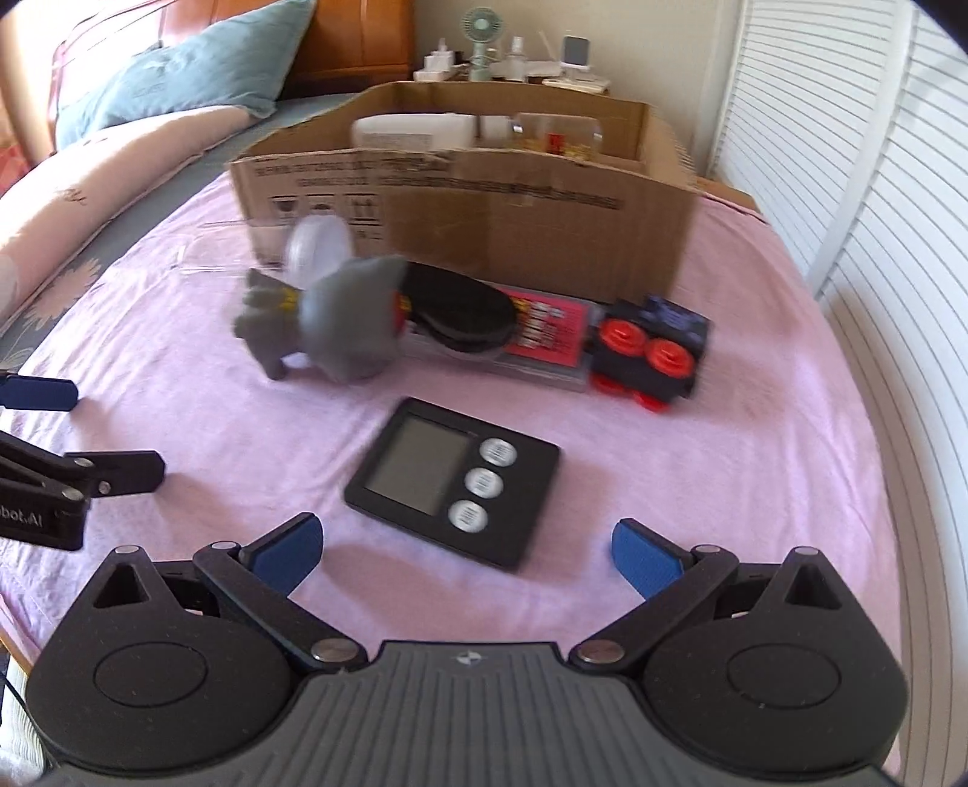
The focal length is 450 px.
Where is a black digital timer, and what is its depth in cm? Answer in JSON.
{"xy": [455, 479], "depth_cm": 16.0}
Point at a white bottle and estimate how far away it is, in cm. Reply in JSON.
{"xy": [515, 64], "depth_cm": 85.7}
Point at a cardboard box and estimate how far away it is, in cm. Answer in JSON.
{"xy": [599, 230], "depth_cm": 19.3}
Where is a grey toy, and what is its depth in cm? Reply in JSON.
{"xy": [344, 321], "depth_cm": 17.3}
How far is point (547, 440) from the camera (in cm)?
18.0
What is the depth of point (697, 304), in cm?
23.9
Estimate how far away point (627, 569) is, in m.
0.122
